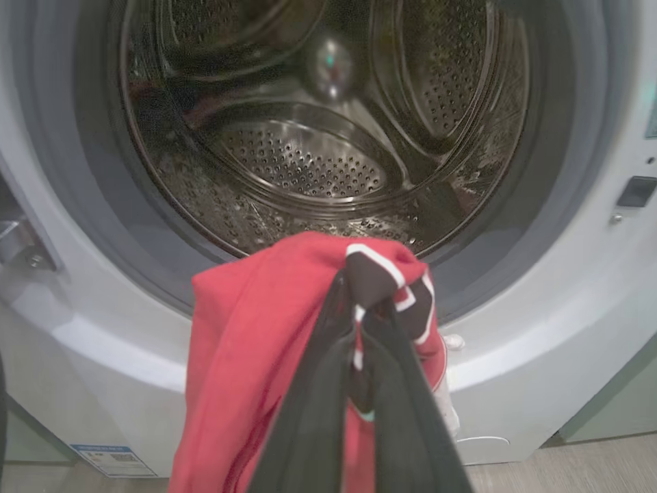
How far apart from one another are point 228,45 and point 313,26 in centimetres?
12.0

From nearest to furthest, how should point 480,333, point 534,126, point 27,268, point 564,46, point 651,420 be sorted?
point 564,46 → point 534,126 → point 27,268 → point 480,333 → point 651,420

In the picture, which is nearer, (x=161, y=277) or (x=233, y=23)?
(x=161, y=277)

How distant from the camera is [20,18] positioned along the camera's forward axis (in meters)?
0.155

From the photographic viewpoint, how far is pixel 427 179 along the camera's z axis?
22.77 inches

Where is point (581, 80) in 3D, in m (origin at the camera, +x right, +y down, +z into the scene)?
(0.134, -0.089, 0.160)

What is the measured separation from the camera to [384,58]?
1.540 feet

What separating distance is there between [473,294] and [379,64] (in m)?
0.371

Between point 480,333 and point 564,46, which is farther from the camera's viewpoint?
point 480,333

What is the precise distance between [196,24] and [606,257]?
1.764 ft

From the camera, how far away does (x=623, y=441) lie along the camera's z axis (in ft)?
1.739

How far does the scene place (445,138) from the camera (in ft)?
1.772

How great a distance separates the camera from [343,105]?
1.701 feet

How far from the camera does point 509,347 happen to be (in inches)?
12.02

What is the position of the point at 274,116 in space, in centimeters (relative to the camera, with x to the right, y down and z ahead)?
(-8.4, -20.3, 53.3)

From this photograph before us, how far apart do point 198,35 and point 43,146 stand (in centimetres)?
34.9

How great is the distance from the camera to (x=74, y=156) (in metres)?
0.201

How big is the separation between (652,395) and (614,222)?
0.329 m

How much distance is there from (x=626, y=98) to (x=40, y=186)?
344mm

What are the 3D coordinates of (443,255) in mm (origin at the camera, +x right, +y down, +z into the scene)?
(106, 8, 302)

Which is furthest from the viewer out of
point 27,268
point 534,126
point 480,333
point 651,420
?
point 651,420

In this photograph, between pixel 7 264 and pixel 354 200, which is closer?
pixel 7 264

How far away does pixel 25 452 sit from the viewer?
44.8cm
